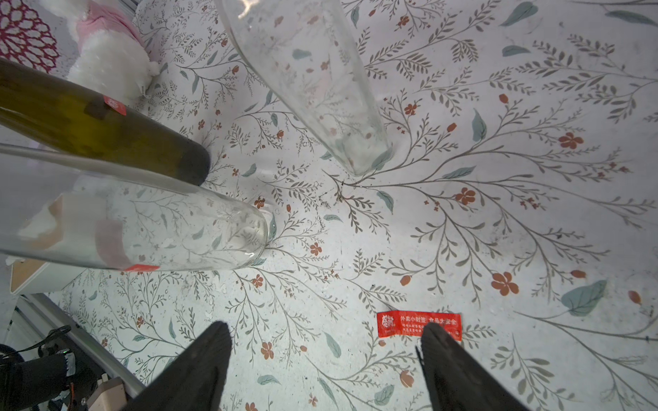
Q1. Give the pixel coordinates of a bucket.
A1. No bucket in this image.

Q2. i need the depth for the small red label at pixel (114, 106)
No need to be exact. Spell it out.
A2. Two hundred sixty-nine millimetres.

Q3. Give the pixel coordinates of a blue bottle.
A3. Not in the image.

